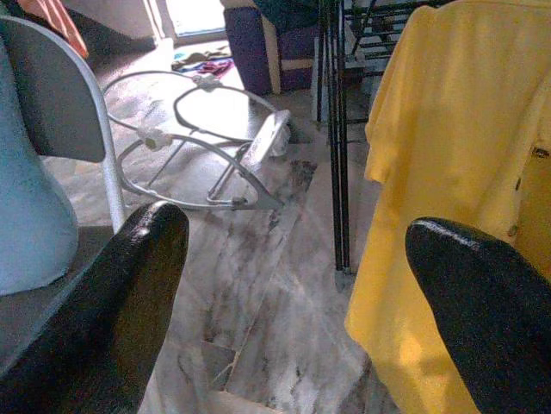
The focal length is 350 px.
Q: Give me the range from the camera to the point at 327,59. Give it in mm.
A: I'd say 737 mm.
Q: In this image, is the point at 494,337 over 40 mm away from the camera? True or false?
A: true
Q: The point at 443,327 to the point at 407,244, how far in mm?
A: Close to 26 mm.
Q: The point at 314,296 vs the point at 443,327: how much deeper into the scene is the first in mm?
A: Estimated 820 mm.
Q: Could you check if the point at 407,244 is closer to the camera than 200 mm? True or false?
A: true
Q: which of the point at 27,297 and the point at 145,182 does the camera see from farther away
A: The point at 145,182, by depth.
